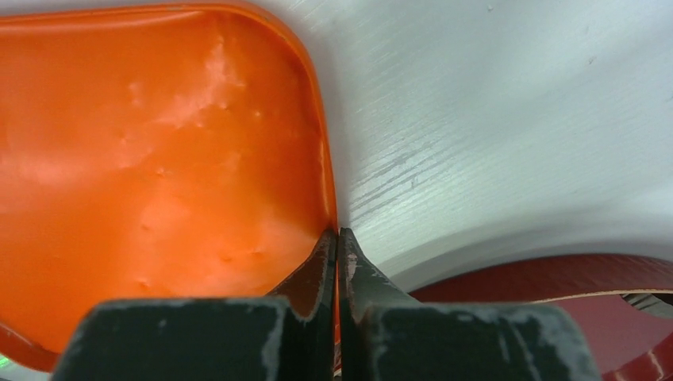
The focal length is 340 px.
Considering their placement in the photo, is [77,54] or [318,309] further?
[77,54]

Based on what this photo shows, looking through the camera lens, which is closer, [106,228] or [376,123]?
[376,123]

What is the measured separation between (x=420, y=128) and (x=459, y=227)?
0.186 feet

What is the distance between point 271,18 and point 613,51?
0.104m

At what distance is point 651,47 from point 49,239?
229 millimetres

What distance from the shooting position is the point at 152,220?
0.137 metres

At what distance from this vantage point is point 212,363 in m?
0.031

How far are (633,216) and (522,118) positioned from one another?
8.7cm

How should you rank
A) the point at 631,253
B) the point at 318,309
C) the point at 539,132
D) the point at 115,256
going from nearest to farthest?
the point at 318,309, the point at 539,132, the point at 115,256, the point at 631,253

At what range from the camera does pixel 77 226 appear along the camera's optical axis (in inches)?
5.39

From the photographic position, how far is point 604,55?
10.6 centimetres

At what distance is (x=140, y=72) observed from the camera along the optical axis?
0.331 feet

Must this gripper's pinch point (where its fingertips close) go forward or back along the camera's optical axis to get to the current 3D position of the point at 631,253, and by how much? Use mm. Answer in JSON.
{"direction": "forward", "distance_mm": 23}

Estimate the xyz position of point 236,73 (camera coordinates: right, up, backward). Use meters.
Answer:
(-0.032, 0.035, -0.102)

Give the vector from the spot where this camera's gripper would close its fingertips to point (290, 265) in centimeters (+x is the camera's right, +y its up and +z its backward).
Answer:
(-2.2, -1.5, -0.8)

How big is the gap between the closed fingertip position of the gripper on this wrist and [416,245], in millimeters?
38

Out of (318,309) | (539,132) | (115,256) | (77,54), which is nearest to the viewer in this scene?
(318,309)

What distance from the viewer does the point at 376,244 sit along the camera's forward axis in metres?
0.157

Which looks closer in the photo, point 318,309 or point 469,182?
point 318,309

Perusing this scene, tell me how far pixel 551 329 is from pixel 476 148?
0.102 m

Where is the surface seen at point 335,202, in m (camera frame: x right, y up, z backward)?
(-0.003, -0.004, -0.138)

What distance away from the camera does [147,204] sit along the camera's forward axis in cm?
13.1

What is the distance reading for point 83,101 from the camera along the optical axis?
0.346ft

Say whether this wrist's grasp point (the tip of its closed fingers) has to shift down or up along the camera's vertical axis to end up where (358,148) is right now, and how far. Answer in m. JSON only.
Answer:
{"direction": "up", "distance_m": 0.034}

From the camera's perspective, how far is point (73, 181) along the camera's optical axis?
0.405ft

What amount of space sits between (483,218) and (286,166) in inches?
3.51

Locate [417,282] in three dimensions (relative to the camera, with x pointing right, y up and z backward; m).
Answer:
(0.039, -0.047, -0.178)
